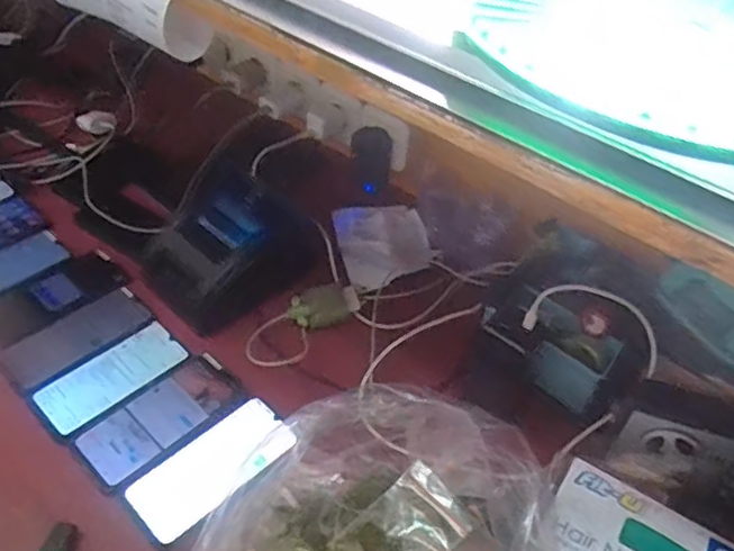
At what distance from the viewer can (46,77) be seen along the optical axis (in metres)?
1.124

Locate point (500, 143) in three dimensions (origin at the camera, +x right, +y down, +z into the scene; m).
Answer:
(0.070, -0.069, 0.350)

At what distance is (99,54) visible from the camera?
1147 millimetres

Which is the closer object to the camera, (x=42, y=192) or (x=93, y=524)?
(x=93, y=524)

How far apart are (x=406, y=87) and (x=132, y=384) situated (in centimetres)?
49.6

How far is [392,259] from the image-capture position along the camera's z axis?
33.71 inches

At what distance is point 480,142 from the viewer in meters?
0.358

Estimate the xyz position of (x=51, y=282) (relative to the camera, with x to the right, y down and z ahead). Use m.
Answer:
(-0.372, 0.009, 0.792)

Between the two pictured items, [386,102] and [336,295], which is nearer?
[386,102]

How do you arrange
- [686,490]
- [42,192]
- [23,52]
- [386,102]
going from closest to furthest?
[386,102], [686,490], [42,192], [23,52]

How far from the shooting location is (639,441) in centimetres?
60.6

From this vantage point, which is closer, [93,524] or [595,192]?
[595,192]

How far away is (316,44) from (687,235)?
0.239 metres

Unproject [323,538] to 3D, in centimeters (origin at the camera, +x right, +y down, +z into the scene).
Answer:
(-3.4, 20.6, 52.9)

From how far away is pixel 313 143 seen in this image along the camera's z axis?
35.14 inches

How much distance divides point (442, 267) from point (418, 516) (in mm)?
386

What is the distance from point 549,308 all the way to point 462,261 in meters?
0.148

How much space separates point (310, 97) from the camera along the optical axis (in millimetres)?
928

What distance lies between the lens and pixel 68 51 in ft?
3.624

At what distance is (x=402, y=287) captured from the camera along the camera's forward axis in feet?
2.755

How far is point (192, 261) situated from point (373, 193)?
0.256 metres

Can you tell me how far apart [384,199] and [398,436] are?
0.415m

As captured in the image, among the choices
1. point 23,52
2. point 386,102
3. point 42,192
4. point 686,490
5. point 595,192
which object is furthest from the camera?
point 23,52
